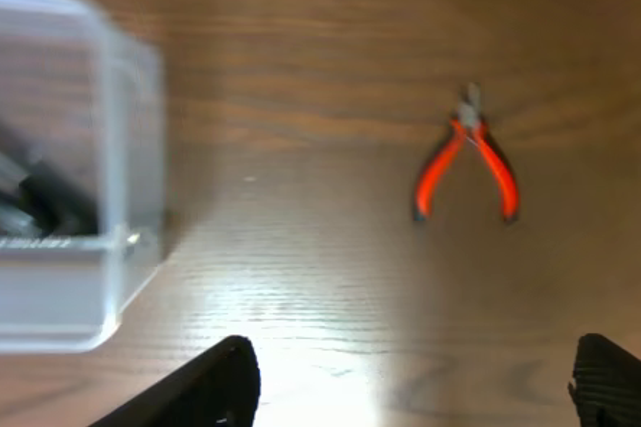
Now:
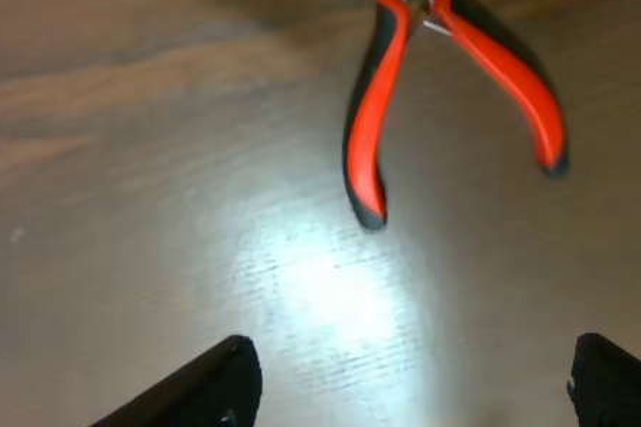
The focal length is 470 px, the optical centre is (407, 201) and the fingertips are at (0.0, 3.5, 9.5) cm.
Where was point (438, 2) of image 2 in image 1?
[476, 132]
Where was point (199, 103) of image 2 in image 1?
[361, 144]
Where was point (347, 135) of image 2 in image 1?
[420, 177]
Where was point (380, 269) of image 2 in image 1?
[411, 248]
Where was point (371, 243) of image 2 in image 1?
[412, 233]
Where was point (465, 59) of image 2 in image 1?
[480, 159]
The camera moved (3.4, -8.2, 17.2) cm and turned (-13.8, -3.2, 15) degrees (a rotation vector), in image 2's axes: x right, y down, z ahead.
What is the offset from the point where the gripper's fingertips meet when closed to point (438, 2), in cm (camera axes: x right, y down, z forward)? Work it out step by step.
Same point in image 1: (476, 132)
Lens distortion: small
Corrected for the turn = (476, 132) rotated by (13.8, 3.2, -15) degrees = (471, -11)
Parallax in x = 471 - 438 = 33 px
Pixels from centre = 471 - 407 = 64 px
Depth = (focal length × move right - pixels from centre × move ahead) / parallax = (470 × 3.4 - 64 × 17.2) / 33 = (1598 - 1100.8) / 33 = 497.2 / 33 = 15.1 cm
Right of the camera = (x - centre x) × depth / focal length = (438 - 407) × 15.1 / 470 = 1.0 cm
Down from the camera = (y - centre y) × depth / focal length = (2 - 201) × 15.1 / 470 = -6.4 cm
From the fingertips = (right, down, depth) - fingertips = (1.0, -6.4, 15.1) - (0.0, 3.5, 9.5) = (1.0, -9.9, 5.6) cm
Between the fingers? no
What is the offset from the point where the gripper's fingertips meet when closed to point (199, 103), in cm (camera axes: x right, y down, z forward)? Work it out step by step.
Same point in image 1: (361, 144)
Lens distortion: small
Corrected for the turn = (361, 144) rotated by (13.8, 3.2, -15) degrees = (356, 37)
Parallax in x = 356 - 199 = 157 px
Pixels from centre = 356 - 407 = -51 px
Depth = (focal length × move right - pixels from centre × move ahead) / parallax = (470 × 3.4 - (-51) × 17.2) / 157 = (1598 - (-877.2)) / 157 = 2475.2 / 157 = 15.8 cm
Right of the camera = (x - centre x) × depth / focal length = (199 - 407) × 15.8 / 470 = -7.0 cm
Down from the camera = (y - centre y) × depth / focal length = (103 - 201) × 15.8 / 470 = -3.3 cm
From the fingertips = (right, down, depth) - fingertips = (-7.0, -3.3, 15.8) - (0.0, 3.5, 9.5) = (-7.0, -6.8, 6.3) cm
Between the fingers? no
